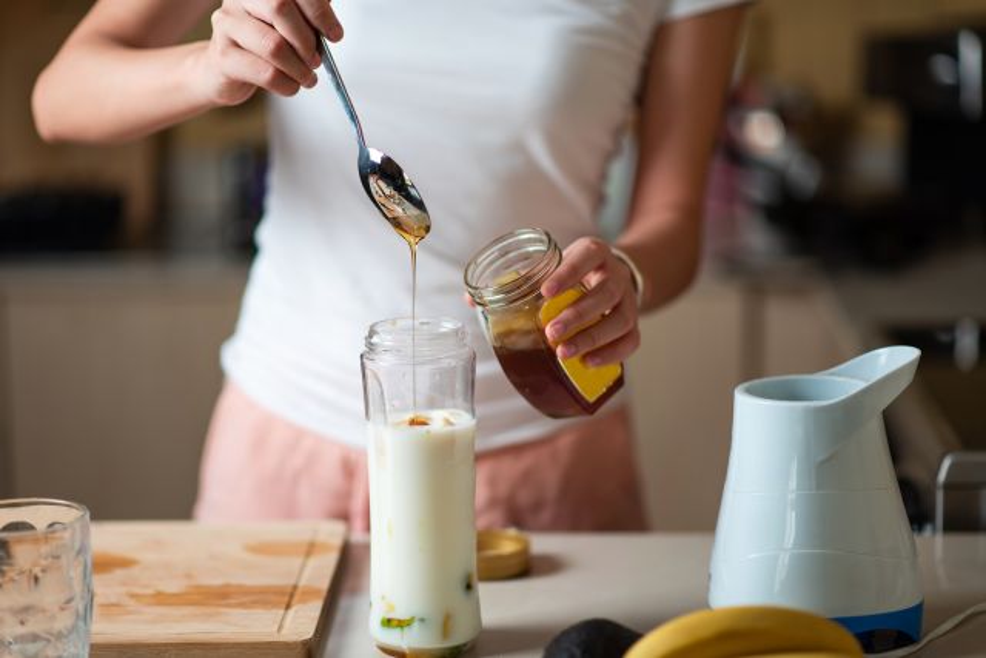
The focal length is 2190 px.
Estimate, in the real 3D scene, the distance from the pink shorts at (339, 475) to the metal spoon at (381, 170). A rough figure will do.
0.3 m
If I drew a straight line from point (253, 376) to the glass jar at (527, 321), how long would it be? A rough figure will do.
0.4 m
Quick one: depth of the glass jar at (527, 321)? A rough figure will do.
1.4 m
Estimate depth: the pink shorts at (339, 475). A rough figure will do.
1.7 m
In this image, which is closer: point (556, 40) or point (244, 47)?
Point (244, 47)
